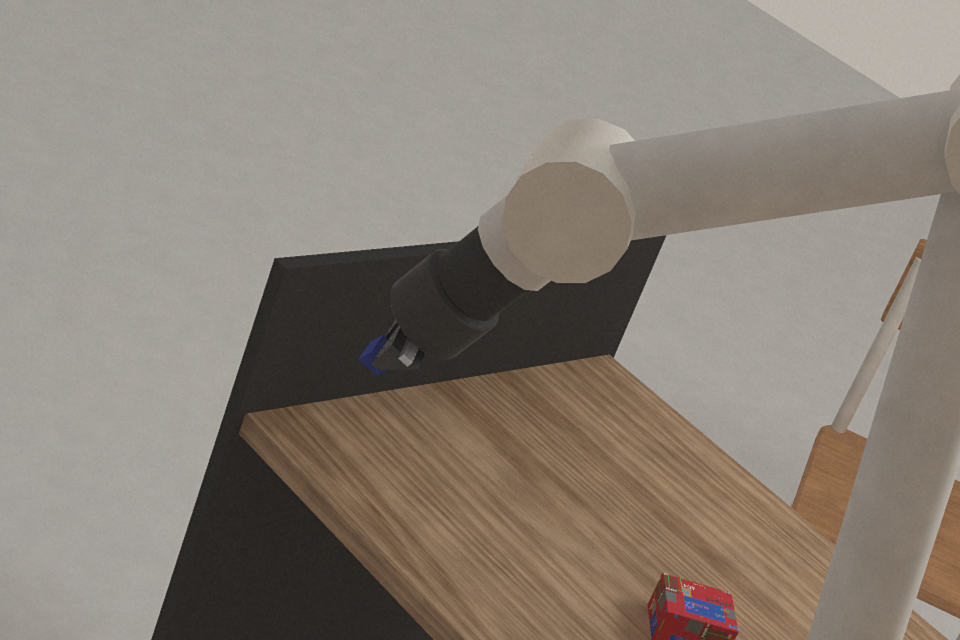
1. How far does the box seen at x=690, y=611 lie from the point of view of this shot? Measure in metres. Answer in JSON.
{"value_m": 1.83}
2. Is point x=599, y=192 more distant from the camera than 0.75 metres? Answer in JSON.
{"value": true}
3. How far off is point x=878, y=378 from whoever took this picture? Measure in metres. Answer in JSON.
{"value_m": 4.76}
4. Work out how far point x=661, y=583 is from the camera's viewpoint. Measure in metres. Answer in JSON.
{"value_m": 1.87}
